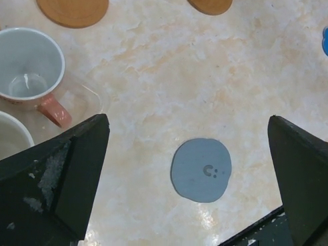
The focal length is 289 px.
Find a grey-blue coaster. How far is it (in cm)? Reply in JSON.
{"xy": [202, 169], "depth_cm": 37.9}
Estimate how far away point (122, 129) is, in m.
0.36
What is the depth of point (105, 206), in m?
0.32
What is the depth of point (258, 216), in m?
0.39
